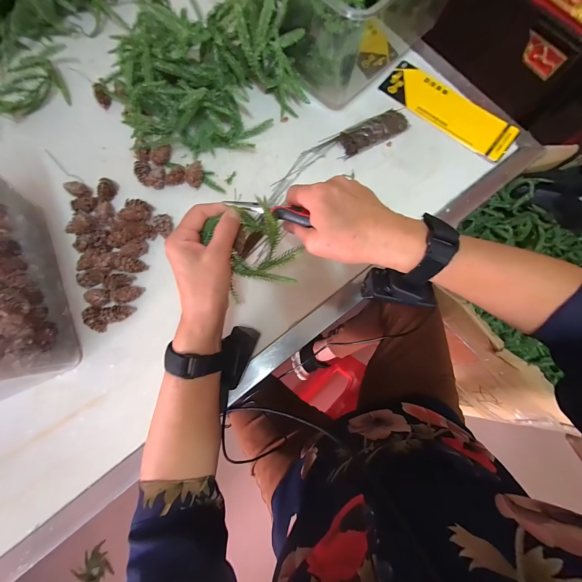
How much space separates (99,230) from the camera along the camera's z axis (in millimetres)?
354

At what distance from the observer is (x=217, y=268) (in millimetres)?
249

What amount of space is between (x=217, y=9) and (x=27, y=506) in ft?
2.24

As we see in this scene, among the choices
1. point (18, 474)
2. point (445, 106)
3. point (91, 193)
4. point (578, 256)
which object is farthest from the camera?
point (578, 256)

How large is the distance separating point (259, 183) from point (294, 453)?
45.2 centimetres

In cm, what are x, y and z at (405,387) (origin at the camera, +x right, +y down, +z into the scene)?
(23.6, 19.9, 53.7)

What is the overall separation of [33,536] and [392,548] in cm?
37.8

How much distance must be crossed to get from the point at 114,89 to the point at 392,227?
477 millimetres

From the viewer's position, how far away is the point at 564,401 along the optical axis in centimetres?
23.6

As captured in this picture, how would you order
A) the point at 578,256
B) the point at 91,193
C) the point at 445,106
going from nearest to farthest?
1. the point at 91,193
2. the point at 445,106
3. the point at 578,256

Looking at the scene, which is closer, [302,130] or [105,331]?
[105,331]

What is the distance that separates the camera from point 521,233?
731 mm

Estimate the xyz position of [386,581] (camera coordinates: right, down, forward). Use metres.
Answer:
(0.070, 0.211, 0.189)

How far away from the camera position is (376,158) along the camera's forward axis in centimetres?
40.8

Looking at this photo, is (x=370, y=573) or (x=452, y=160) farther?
(x=452, y=160)

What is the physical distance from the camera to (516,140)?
40.9cm

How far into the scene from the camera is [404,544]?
0.648 feet

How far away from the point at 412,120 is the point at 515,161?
17.1 cm

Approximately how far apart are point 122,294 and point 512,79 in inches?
42.69

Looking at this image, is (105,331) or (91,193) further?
(91,193)

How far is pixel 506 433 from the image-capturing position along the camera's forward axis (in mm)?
920

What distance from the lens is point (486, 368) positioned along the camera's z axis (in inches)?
25.88

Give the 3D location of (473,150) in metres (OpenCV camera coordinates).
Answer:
(0.282, -0.218, 0.403)
